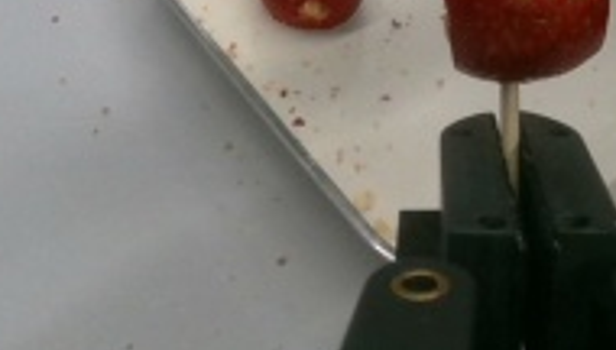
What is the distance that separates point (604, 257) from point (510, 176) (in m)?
0.018

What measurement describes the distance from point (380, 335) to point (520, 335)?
0.021 meters

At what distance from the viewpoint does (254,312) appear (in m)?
0.149

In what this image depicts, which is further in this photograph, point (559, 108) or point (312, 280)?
point (559, 108)

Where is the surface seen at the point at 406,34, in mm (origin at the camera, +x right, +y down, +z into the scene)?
(28, -39, 192)

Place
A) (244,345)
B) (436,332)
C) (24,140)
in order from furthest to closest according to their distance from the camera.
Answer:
(24,140) → (244,345) → (436,332)

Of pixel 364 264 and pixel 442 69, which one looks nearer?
pixel 364 264

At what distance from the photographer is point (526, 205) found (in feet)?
0.270

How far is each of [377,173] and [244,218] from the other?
0.104 ft

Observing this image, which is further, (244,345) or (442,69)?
(442,69)

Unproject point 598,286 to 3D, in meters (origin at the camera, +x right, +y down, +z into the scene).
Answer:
(0.030, 0.012, 0.069)

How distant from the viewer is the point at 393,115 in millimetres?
175

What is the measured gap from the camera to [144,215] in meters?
0.161

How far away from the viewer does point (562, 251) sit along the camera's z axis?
0.230ft

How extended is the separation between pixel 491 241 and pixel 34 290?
0.107m

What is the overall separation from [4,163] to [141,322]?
5.1cm

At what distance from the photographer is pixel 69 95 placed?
0.180m

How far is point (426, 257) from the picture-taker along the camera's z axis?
0.244 feet

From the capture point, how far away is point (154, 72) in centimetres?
18.5

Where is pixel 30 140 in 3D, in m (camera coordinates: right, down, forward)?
(-0.061, -0.008, 0.172)

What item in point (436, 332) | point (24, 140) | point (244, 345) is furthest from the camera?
point (24, 140)

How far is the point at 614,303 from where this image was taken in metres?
0.065
